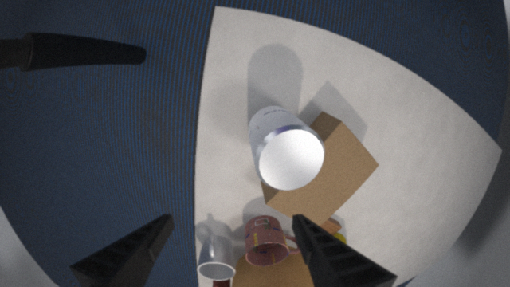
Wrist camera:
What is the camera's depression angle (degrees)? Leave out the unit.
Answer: 68
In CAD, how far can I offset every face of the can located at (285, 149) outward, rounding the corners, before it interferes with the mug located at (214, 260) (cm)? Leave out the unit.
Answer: 17.9
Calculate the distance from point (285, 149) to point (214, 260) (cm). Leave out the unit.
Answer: 25.5
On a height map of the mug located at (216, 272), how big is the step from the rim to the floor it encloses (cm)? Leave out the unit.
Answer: 6.7
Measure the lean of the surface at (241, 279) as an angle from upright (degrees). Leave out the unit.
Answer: 5
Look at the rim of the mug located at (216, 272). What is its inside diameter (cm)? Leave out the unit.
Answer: 6.7
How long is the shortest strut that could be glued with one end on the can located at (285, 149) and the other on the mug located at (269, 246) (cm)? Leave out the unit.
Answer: 13.0
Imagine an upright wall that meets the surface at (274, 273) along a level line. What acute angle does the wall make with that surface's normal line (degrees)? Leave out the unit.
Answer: 86
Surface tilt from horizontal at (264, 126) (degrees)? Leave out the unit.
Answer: 90
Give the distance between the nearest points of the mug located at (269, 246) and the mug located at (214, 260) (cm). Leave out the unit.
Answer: 3.3
